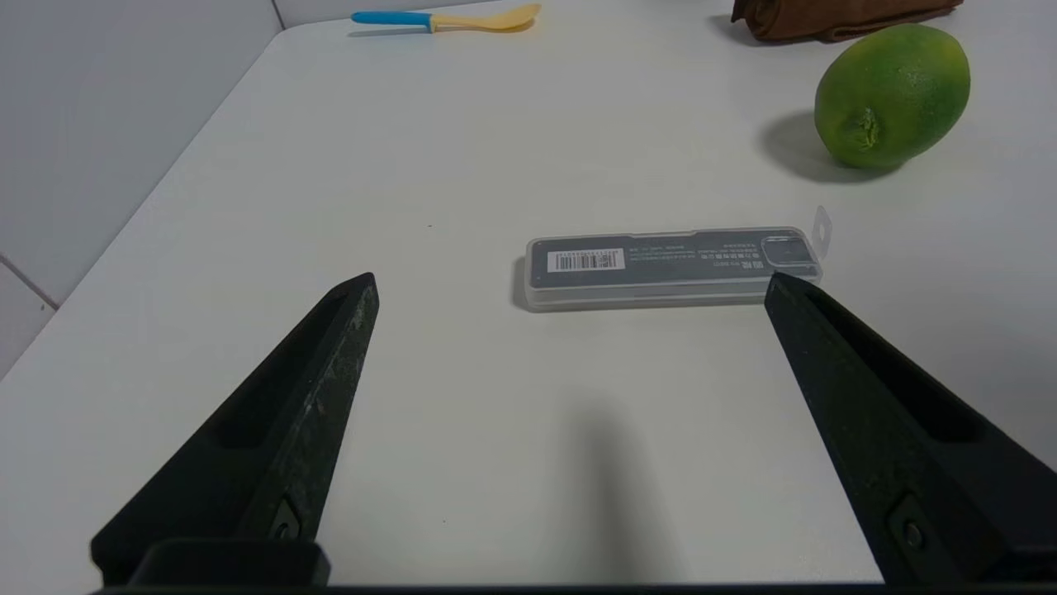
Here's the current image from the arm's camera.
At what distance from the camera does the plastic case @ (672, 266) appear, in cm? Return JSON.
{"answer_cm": 23}
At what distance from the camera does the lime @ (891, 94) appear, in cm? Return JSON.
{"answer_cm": 25}
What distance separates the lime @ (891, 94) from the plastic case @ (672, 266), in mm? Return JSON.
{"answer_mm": 135}
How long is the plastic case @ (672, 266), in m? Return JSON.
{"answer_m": 0.12}
